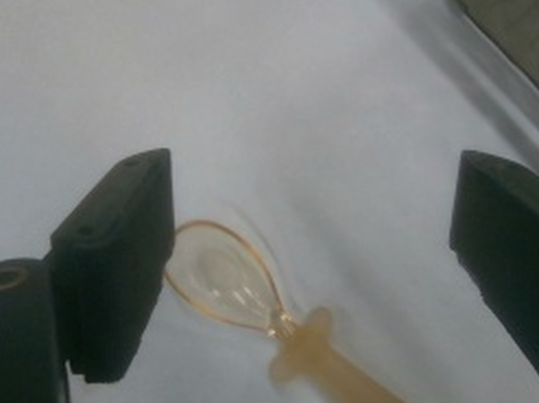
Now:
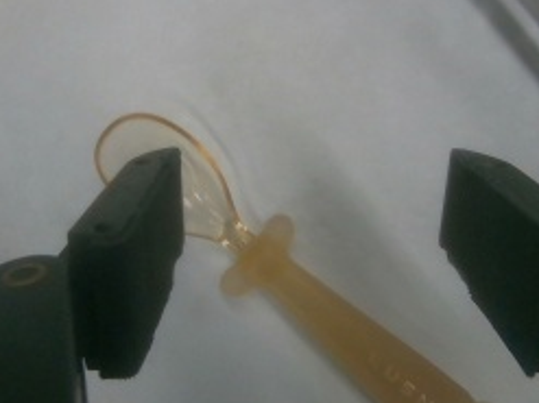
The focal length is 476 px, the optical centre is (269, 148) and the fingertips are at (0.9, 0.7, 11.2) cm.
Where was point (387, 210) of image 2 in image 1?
[414, 300]
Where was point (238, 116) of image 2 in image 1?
[281, 218]
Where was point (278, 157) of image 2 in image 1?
[316, 254]
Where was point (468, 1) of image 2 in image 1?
[476, 111]
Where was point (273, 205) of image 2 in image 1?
[314, 299]
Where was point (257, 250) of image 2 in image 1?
[301, 339]
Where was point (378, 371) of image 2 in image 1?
out of view
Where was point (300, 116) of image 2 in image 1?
[334, 217]
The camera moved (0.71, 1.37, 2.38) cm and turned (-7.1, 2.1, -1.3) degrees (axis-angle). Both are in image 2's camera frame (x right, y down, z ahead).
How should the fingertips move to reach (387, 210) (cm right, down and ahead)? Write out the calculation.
In image 1: (414, 300)
Lens distortion: small
With the camera's turn undone = (414, 300) rotated by (7.1, -2.1, 1.3) degrees = (388, 239)
Disparity in y = 239 - 210 = 29 px
Pixels from centre = 239 - 148 = 91 px
Depth = (focal length * move down - pixels from centre * move ahead) / disparity = (476 * 1.37 - 91 * 2.38) / 29 = (652.12 - 216.58) / 29 = 435.54 / 29 = 15.0 cm
Right of the camera = (x - centre x) * depth / focal length = (387 - 269) * 15.0 / 476 = 3.7 cm
Down from the camera = (y - centre y) * depth / focal length = (210 - 148) * 15.0 / 476 = 2.0 cm
From the fingertips = (right, down, depth) - fingertips = (3.7, 2.0, 15.0) - (0.9, 0.7, 11.2) = (2.8, 1.3, 3.8) cm
Is that point where the fingertips would close? no
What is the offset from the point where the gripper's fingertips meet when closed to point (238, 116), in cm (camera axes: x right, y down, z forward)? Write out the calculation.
In image 1: (281, 218)
Lens distortion: small
With the camera's turn undone = (281, 218) rotated by (7.1, -2.1, 1.3) degrees = (263, 159)
Disparity in y = 159 - 116 = 43 px
Pixels from centre = 159 - 148 = 11 px
Depth = (focal length * move down - pixels from centre * move ahead) / disparity = (476 * 1.37 - 11 * 2.38) / 43 = (652.12 - 26.18) / 43 = 625.94 / 43 = 14.6 cm
Right of the camera = (x - centre x) * depth / focal length = (238 - 269) * 14.6 / 476 = -1.0 cm
Down from the camera = (y - centre y) * depth / focal length = (116 - 148) * 14.6 / 476 = -1.0 cm
From the fingertips = (right, down, depth) - fingertips = (-1.0, -1.0, 14.6) - (0.9, 0.7, 11.2) = (-1.9, -1.7, 3.4) cm
Is that point where the fingertips would close? no
